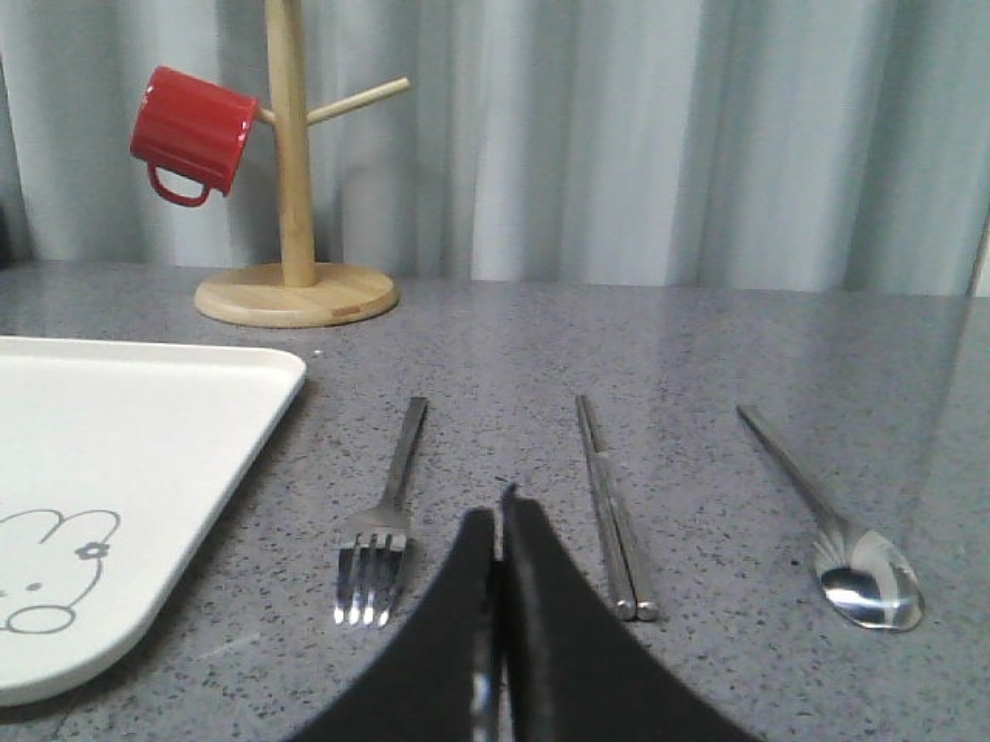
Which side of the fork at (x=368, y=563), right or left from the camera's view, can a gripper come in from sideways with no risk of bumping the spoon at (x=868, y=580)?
left
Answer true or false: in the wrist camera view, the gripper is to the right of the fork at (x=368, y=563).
true
